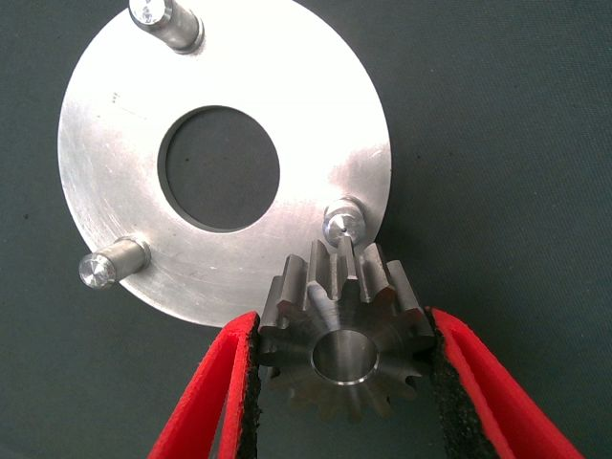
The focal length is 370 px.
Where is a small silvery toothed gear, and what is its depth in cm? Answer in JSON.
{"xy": [345, 325], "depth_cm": 8.3}
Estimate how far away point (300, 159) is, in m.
0.139
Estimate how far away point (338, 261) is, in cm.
9.3
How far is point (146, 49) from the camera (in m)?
0.134
